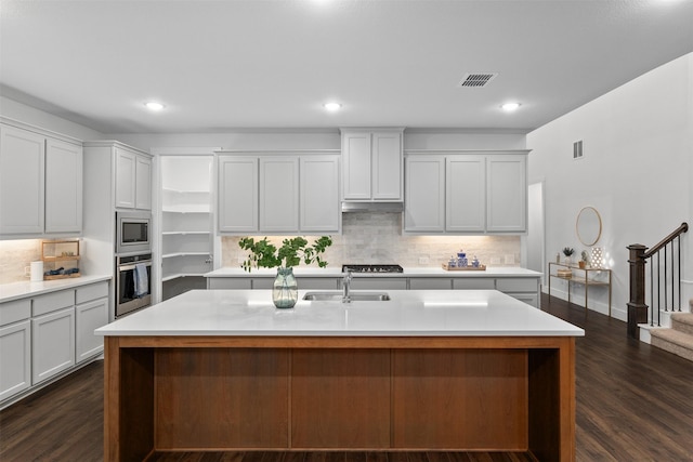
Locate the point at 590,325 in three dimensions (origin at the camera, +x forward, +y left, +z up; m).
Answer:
(5.57, -3.40, -1.31)

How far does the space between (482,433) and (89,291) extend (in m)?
3.89

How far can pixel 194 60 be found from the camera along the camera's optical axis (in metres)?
3.09

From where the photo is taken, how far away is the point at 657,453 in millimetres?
2477

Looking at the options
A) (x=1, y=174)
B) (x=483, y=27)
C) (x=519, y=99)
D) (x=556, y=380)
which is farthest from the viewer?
(x=519, y=99)

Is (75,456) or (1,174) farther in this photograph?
(1,174)

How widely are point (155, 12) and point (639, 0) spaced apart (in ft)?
9.37

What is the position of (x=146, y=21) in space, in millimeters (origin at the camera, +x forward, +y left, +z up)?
(2518, 1256, 1321)

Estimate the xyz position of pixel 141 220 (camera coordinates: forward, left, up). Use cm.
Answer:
(502, 257, 14)

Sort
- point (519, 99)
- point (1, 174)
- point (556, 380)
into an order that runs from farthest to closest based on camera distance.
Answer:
point (519, 99)
point (1, 174)
point (556, 380)

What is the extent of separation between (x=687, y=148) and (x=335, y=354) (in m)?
5.07

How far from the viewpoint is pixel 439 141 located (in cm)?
534

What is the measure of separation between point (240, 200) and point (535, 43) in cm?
363

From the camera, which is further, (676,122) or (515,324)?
(676,122)

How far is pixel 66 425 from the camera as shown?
2.88 metres

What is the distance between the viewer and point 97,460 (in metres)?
2.43

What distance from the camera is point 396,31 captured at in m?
2.66

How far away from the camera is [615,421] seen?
9.48 ft

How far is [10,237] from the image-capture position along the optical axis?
3490mm

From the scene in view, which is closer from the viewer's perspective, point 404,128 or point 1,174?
point 1,174

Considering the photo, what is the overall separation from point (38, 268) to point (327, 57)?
11.4 feet

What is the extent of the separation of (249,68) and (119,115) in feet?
7.19

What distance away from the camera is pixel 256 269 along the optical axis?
503 cm
